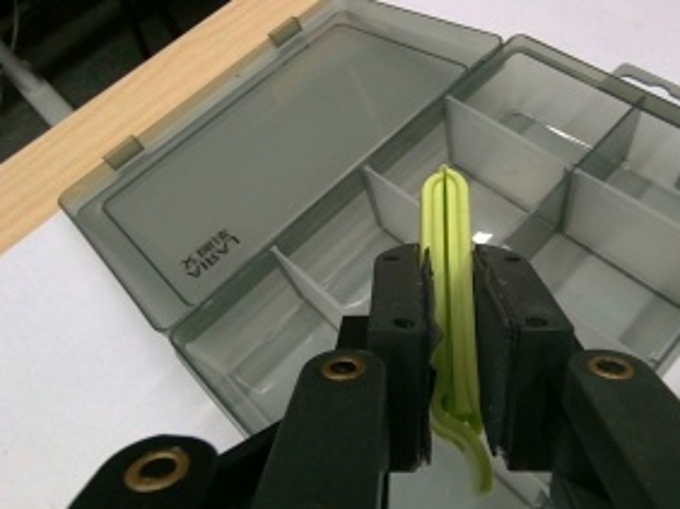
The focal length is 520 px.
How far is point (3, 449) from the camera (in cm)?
21.2
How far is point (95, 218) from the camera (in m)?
0.25
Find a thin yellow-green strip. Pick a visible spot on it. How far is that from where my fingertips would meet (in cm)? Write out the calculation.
Where the fingertips would meet: at (459, 319), depth ≈ 11.2 cm
Thin yellow-green strip: at (454, 278), depth ≈ 9.7 cm
Ahead = object depth - fingertip depth = 9.7 - 11.2 = -1.5 cm
Right of the fingertips ≈ -0.2 cm
Down from the fingertips ≈ -0.8 cm
Distance = sqrt(ahead^2 + right^2 + down^2) = sqrt((-1.5)^2 + (-0.2)^2 + (-0.8)^2) = 1.7 cm
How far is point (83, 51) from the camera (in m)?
1.41
